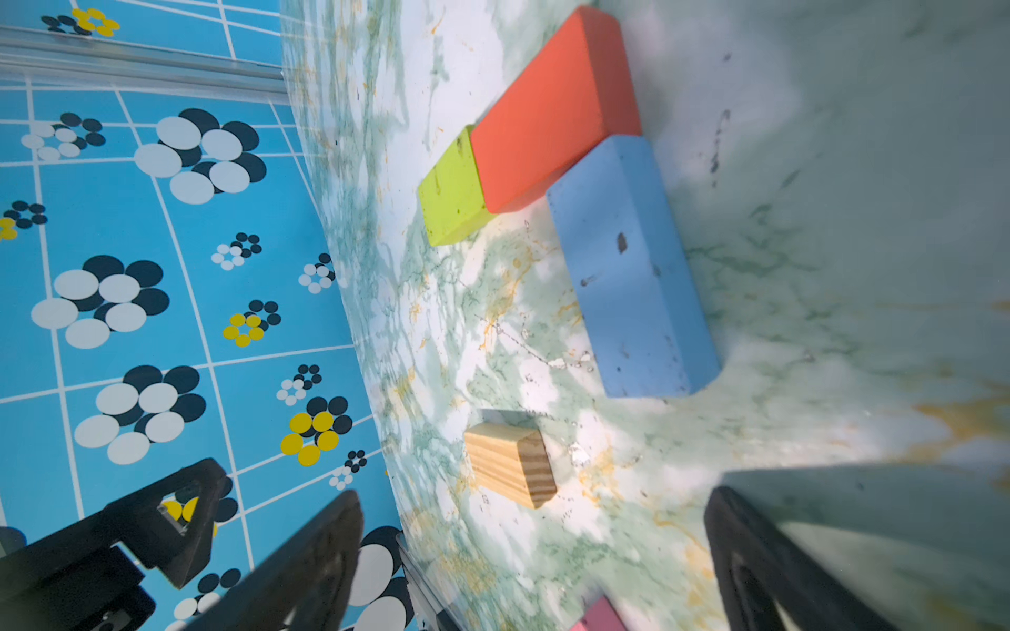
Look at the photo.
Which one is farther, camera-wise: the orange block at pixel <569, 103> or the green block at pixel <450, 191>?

the green block

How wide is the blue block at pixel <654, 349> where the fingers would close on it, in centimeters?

3.0 cm

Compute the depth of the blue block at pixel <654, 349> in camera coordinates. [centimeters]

8.7 cm

